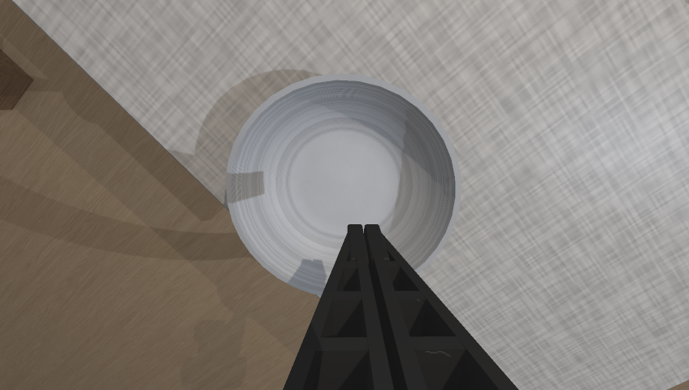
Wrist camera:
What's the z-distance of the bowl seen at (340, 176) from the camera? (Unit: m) 0.181 m
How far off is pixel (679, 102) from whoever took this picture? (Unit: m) 0.164 m
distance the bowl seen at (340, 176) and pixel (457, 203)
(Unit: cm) 7.0 cm
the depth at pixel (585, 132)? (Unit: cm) 17.1 cm
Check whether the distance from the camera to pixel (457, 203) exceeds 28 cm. no
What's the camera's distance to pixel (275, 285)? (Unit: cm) 118.5 cm
